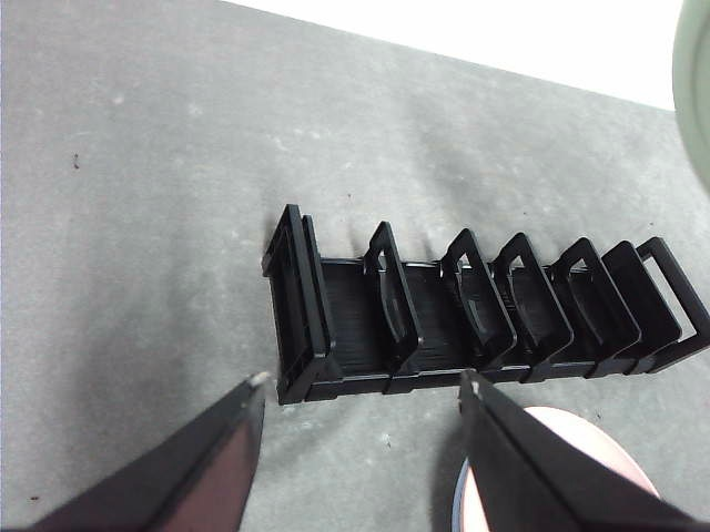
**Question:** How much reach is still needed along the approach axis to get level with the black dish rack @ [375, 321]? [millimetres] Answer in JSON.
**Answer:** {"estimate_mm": 274}

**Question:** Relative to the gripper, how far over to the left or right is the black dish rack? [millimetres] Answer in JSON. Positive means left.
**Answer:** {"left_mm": -9}

